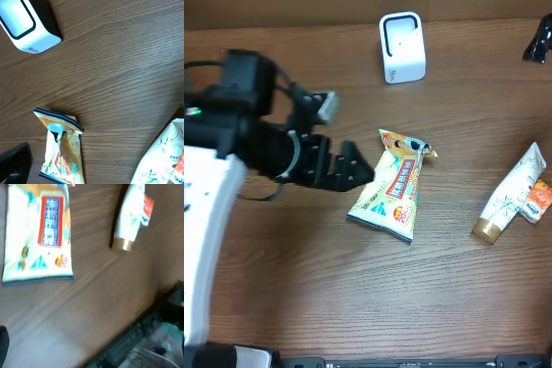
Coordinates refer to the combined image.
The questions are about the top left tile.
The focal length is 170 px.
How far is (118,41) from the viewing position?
1.073 ft

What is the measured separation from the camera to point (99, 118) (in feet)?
1.232

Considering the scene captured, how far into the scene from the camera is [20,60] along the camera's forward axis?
458 millimetres

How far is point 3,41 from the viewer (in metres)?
0.476

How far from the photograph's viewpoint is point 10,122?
20.45 inches

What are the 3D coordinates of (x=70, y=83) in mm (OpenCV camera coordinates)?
(-49, -20, 397)

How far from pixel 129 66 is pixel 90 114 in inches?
5.60

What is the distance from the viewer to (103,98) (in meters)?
0.362

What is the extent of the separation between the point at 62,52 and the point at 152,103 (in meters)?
0.231

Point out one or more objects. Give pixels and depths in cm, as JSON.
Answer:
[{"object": "white barcode scanner", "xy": [23, 23], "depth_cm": 33.7}, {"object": "white tube", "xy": [166, 152], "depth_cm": 26.8}, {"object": "yellow-and-white snack packet", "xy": [62, 150], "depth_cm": 36.7}]

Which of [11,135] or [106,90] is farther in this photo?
[11,135]

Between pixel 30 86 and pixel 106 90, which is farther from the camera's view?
pixel 30 86

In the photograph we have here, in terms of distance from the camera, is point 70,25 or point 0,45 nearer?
point 70,25

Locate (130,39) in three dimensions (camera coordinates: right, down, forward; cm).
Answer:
(7.5, -10.2, 31.5)

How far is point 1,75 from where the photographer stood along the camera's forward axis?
1.647 feet

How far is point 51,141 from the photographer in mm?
436

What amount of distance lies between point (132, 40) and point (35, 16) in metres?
0.189

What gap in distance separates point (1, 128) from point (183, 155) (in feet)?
1.693
